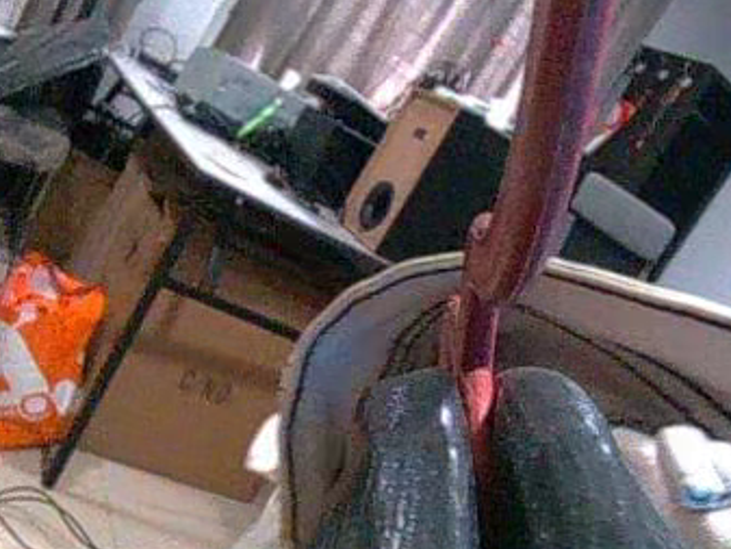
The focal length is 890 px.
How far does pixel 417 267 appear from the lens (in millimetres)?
148

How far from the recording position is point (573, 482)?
0.228 ft

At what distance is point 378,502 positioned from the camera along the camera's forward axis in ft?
0.22

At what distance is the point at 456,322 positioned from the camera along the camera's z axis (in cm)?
9.6

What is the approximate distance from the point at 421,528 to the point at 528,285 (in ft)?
0.10

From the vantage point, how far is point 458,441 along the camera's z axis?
0.252 feet

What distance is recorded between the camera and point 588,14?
0.234 ft

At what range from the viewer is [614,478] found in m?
0.07

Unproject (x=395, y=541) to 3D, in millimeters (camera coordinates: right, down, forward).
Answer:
(2, 20, 63)

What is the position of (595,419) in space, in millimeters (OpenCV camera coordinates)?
(22, 14, 82)

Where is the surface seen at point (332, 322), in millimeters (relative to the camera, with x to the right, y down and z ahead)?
(-6, 9, 158)

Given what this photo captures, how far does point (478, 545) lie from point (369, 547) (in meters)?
0.01

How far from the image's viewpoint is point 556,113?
0.246 ft

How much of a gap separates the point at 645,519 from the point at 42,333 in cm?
162.2

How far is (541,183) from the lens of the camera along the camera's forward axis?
0.254 feet
